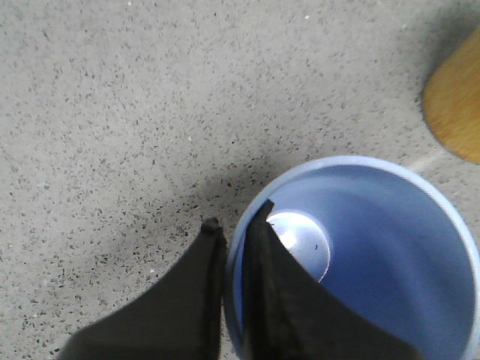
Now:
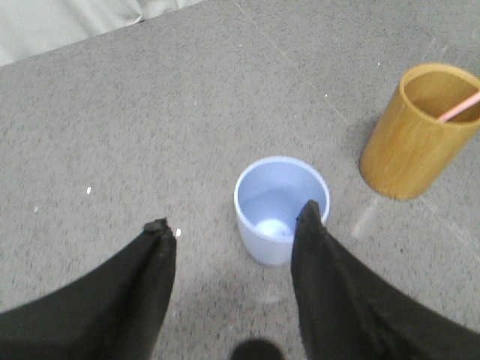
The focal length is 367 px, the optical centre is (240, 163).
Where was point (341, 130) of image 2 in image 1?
[388, 38]
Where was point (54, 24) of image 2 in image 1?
out of view
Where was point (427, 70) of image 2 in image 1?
out of view
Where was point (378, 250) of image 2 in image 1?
hidden
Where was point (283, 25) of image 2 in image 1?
out of view
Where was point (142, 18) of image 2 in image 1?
out of view
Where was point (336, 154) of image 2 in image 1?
[382, 87]
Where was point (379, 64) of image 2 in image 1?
out of view
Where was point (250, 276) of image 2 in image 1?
hidden
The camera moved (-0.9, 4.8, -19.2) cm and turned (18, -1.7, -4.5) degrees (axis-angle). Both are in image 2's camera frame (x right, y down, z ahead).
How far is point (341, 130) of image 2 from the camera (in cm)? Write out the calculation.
Same point in image 1: (388, 38)
Lens distortion: small
Corrected for the turn = (388, 38) rotated by (-18, 1.7, 4.5) degrees = (398, 169)
Parallax in x = 398 - 341 = 57 px
Pixels from centre = 398 - 240 = 158 px
Depth = (focal length × move right - pixels from centre × move ahead) / parallax = (367 × (-0.9) - 158 × (-19.2)) / 57 = (-330.3 - (-3033.6)) / 57 = 2703.3 / 57 = 47.4 cm
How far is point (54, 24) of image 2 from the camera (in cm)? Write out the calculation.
Same point in image 1: out of view, so can't triangulate
Estimated depth ≈ 53.5 cm
